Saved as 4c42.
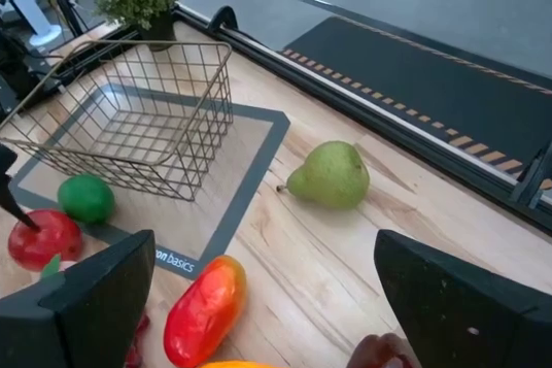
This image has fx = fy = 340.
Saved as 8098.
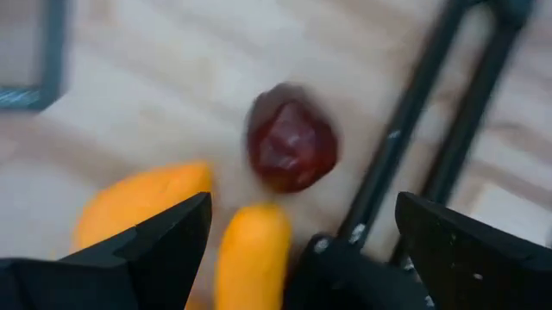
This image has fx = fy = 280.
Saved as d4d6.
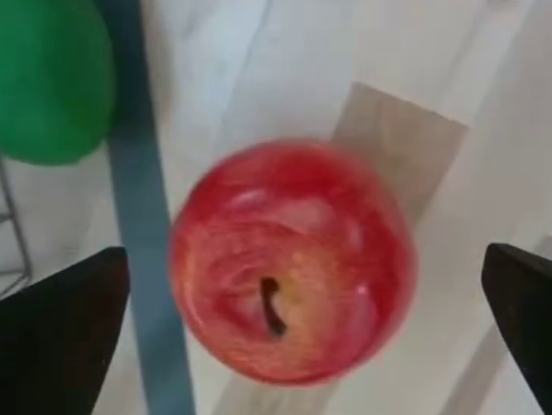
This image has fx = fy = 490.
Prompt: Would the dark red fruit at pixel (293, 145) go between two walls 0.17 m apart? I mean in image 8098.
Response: Yes

